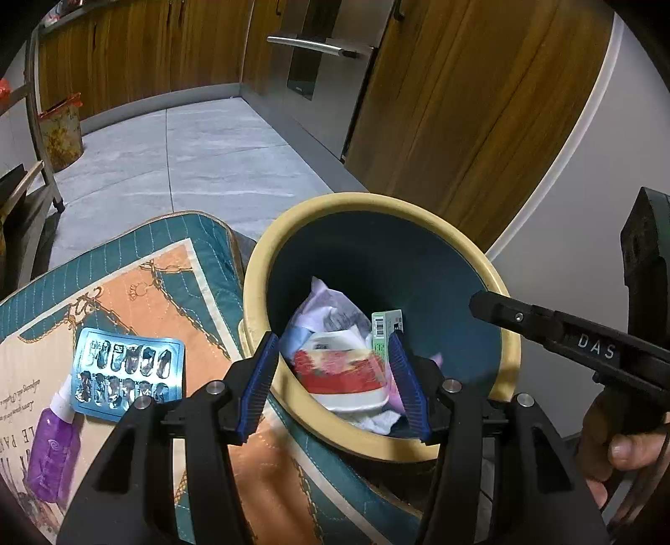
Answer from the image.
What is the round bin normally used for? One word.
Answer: Trash
Measure how much further back the point near (159, 294) is relative to the silver-blue blister pack near (128, 373). Report lengths in centimetres. Reply in plain English.
Answer: by 5.0 cm
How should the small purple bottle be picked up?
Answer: Grip it gently around its body, without squeezing hard.
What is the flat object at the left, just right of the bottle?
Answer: It is a blue and silver blister pack.
